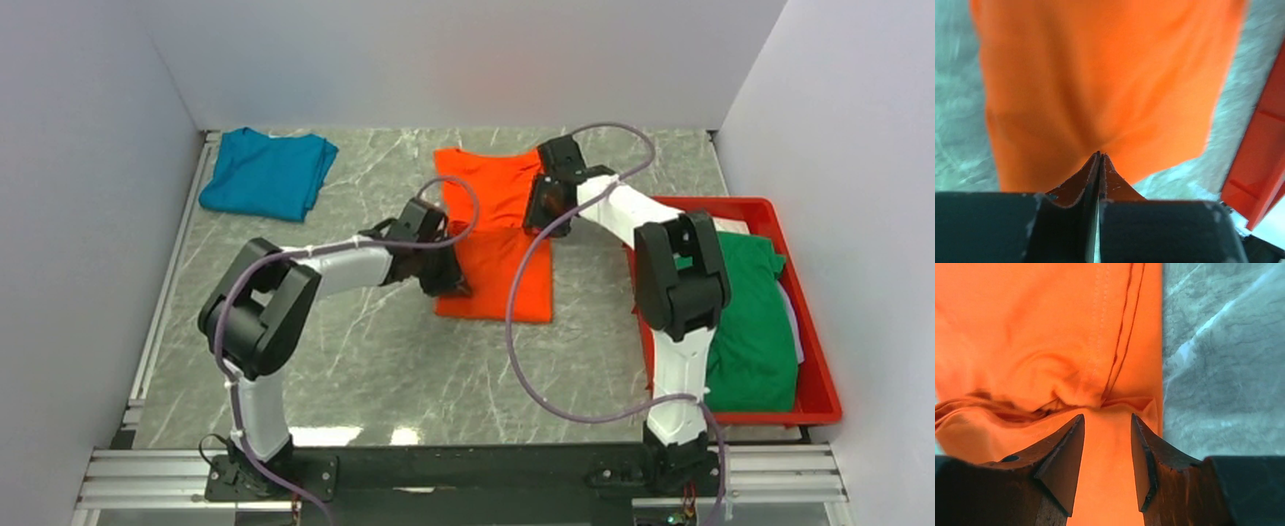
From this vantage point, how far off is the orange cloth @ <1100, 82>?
Roughly 0.140 meters.
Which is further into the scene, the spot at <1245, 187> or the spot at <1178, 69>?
I think the spot at <1245, 187>.
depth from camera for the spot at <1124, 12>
Somewhere near 0.130 meters.
